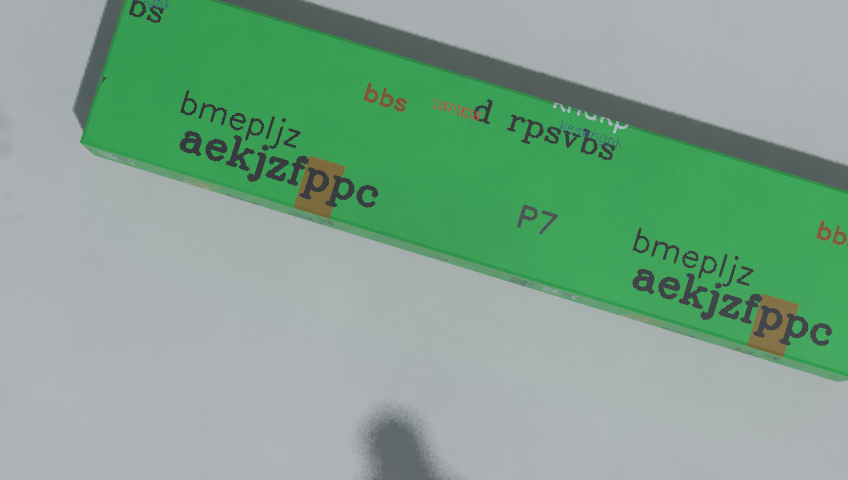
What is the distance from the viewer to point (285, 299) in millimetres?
901

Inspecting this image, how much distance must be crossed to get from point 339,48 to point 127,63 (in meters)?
0.055

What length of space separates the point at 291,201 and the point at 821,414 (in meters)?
0.156

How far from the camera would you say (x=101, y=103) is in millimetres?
865

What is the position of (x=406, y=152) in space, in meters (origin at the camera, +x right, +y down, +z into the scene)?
(-0.005, -0.023, 0.864)

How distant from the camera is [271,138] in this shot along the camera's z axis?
86.5 cm

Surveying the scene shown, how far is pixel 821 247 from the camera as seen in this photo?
86.3cm

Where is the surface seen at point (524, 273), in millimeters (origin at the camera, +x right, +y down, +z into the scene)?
(26, 9, 862)

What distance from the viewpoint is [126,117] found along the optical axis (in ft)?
2.838

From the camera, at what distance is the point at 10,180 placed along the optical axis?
90.3 cm

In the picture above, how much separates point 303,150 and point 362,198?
0.020 meters

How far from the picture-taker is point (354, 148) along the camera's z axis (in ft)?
2.836

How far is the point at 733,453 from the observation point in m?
0.899

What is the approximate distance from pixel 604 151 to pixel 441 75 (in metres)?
0.046

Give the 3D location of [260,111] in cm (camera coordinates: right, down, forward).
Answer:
(-4.2, -3.3, 86.5)

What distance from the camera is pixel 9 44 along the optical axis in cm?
90.6

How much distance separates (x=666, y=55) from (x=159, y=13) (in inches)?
5.50

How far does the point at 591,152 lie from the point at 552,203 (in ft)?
0.054
